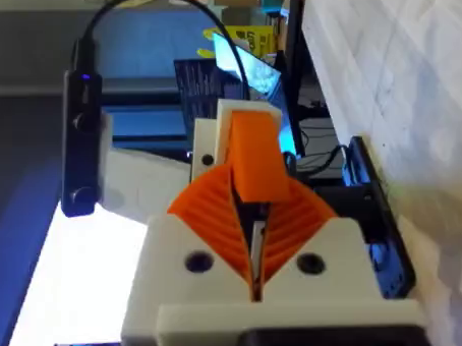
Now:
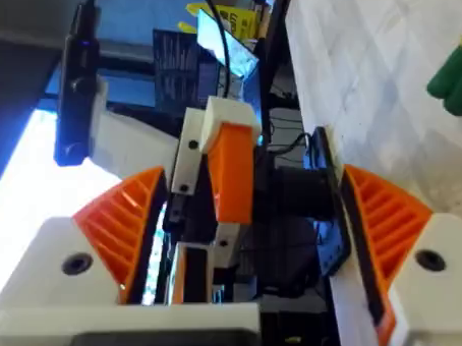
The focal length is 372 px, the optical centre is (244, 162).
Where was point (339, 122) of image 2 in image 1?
[377, 129]
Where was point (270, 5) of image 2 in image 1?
[285, 16]
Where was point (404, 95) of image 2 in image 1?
[454, 88]
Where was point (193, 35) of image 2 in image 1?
[213, 59]
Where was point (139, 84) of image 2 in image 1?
[169, 115]
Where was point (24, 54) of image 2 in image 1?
[60, 103]
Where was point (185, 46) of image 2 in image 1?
[207, 71]
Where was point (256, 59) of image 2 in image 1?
[279, 73]
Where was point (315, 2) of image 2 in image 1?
[331, 3]
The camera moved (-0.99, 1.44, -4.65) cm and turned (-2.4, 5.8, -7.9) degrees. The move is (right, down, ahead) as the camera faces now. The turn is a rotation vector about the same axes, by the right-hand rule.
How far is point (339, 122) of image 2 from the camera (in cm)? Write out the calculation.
Match in image 1: (377, 129)
Lens distortion: small
Corrected for the turn = (377, 129) rotated by (2.4, -5.8, 7.9) degrees = (341, 130)
Parallax in y = 130 - 122 = 8 px, too small to triangulate
Depth ~ 48.5 cm
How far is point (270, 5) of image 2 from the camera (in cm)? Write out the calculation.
Match in image 1: (285, 16)
Lens distortion: small
Corrected for the turn = (285, 16) rotated by (2.4, -5.8, 7.9) degrees = (269, 4)
Parallax in x = 269 - 270 = -1 px, too small to triangulate
Depth ~ 154.8 cm
